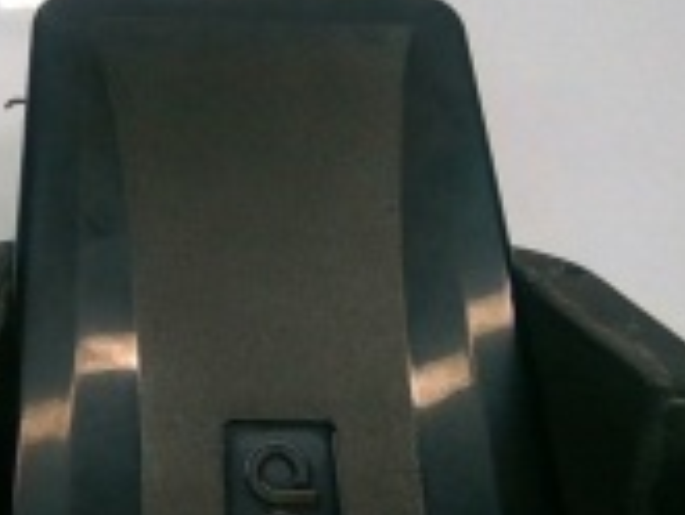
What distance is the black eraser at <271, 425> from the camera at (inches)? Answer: 3.2 inches.
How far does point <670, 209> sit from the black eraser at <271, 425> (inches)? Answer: I get 6.4 inches.
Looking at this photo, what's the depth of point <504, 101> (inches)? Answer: I'd estimate 8.9 inches.
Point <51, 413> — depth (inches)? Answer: The depth is 3.0 inches.
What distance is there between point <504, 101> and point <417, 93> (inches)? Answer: My estimate is 4.9 inches.
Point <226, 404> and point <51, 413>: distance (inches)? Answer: About 0.6 inches, straight-line.
